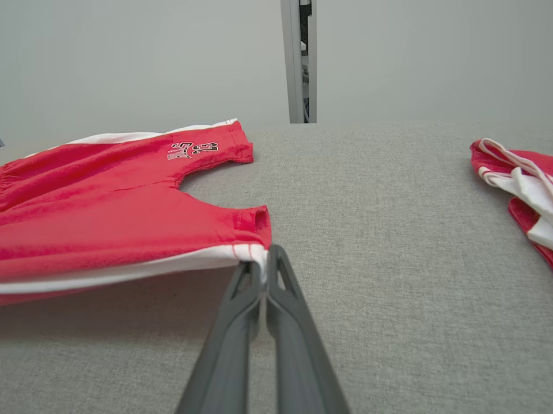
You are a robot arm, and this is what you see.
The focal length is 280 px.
distance from point <365, 45> to point <330, 252>?
Options: 57cm | 39cm
Answer:
57cm
How much farther away does point <80, 194> sit than point <480, 288>?
Options: 3cm | 2cm | 6cm | 9cm
Answer:
9cm
Please estimate how far point <520, 367> lies from point <80, 194>.
Options: 35cm | 72cm
Answer:
35cm
What's the distance to point <330, 252> from the camera position?
Options: 43cm | 20cm
Answer:
20cm
From where the camera is, is point <365, 45> the more distant one compared to point <520, 367>?
Options: Yes | No
Answer:
Yes
Work out whether point <227, 141> or point <204, 193> is the more distant one.
Options: point <227, 141> | point <204, 193>
Answer:
point <227, 141>
